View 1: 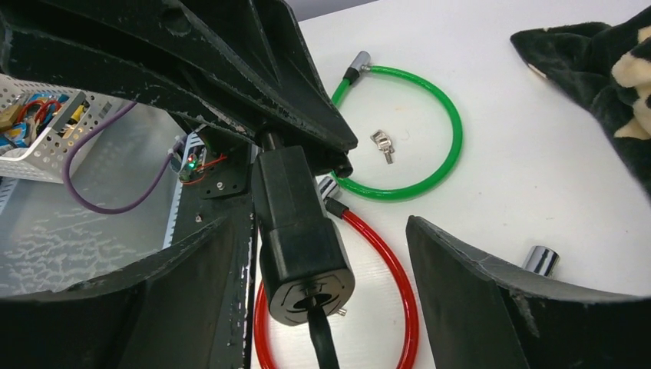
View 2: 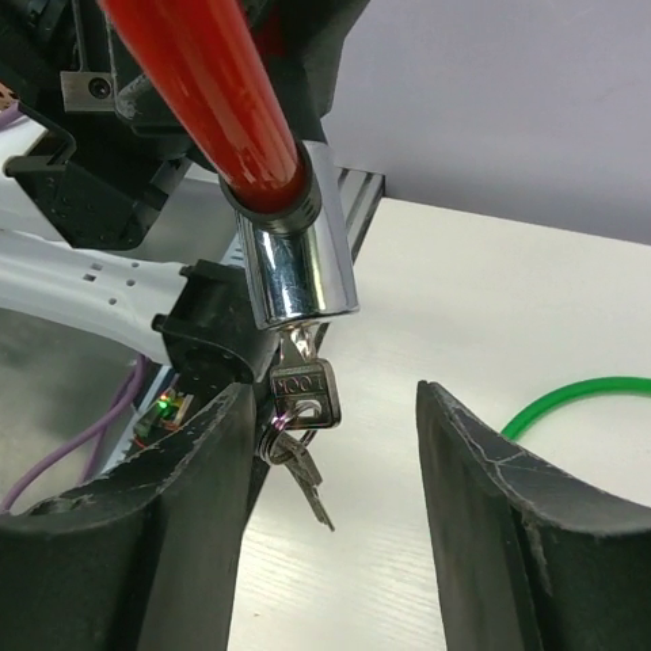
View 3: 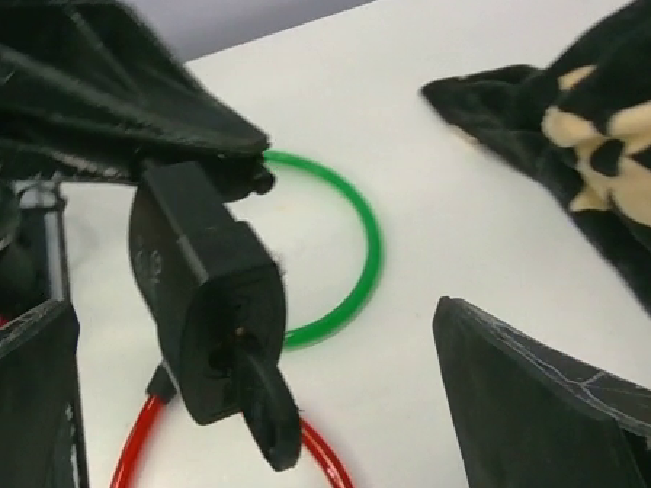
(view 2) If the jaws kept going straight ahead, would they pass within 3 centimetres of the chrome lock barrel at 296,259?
no
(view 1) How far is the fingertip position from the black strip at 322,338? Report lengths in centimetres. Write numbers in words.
six centimetres
